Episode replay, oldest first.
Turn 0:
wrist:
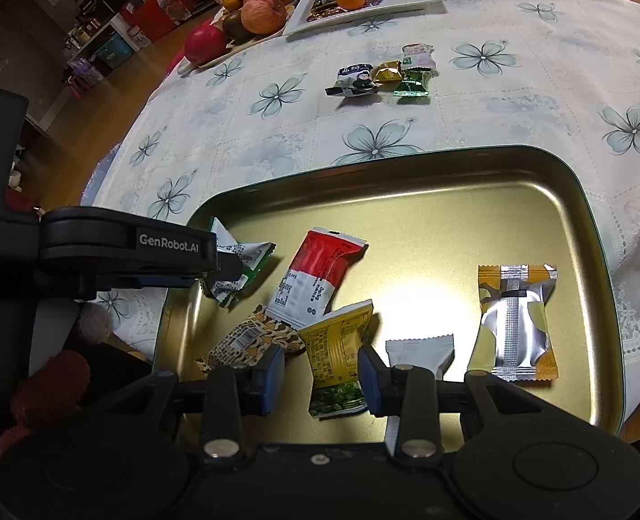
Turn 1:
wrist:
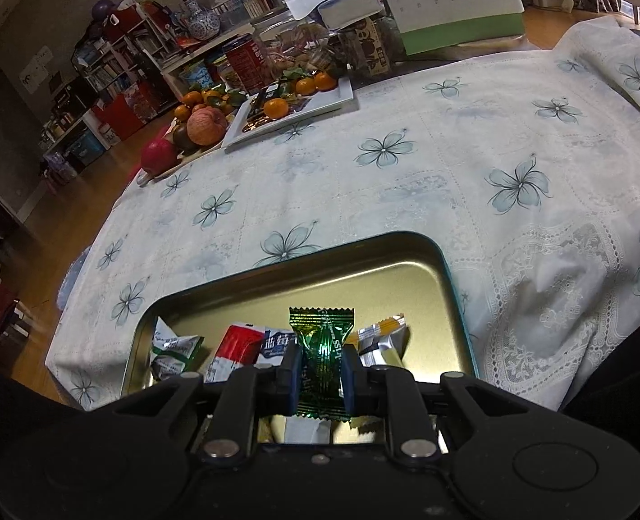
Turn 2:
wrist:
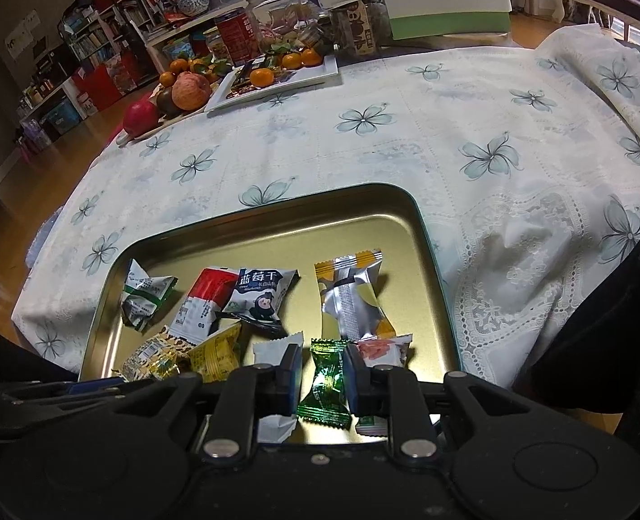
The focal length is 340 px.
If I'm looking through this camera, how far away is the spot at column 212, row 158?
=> Looks like 458 mm.
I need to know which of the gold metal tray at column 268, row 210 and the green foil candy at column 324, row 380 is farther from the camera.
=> the gold metal tray
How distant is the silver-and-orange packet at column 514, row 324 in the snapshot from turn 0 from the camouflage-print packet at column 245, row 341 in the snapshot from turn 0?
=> Roughly 169 mm.
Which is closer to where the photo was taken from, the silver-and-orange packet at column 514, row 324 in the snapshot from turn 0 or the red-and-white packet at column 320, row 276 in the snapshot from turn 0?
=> The silver-and-orange packet is nearer.
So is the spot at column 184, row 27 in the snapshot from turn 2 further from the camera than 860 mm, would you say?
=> Yep.
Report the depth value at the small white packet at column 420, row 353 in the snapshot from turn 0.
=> Somewhere near 178 mm.
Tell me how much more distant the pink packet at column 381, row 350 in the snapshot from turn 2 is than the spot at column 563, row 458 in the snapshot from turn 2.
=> That's about 156 mm.
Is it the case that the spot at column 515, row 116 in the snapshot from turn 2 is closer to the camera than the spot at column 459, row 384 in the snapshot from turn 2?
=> Nope.
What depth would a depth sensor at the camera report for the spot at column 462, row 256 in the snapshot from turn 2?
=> About 244 mm from the camera.
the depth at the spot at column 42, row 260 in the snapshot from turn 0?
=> It's roughly 92 mm from the lens.
